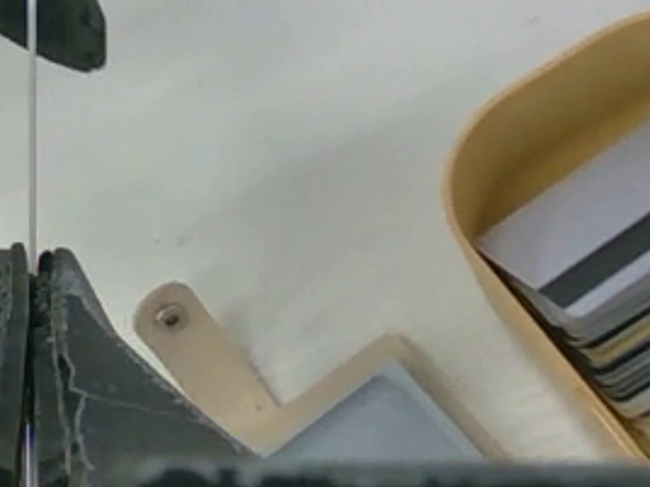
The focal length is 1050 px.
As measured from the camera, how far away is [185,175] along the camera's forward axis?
0.388m

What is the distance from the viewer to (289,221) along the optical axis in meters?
0.364

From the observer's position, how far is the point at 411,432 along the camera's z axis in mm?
314

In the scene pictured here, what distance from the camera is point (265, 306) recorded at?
351mm

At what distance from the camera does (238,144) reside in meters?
0.388

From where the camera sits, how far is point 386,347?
33.0cm

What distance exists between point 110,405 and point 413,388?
0.234 meters

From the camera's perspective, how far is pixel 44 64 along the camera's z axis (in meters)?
0.444

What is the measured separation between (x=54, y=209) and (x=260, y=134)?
0.086 metres

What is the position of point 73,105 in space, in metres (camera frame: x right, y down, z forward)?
(-0.103, -0.057, 0.425)

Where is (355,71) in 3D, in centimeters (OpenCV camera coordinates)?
(1.0, -6.2, 38.9)

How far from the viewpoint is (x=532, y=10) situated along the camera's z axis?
0.378m

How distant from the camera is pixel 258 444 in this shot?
32.5 centimetres

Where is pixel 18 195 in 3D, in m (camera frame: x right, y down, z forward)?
(-0.122, -0.019, 0.410)

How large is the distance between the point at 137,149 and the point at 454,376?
0.153m
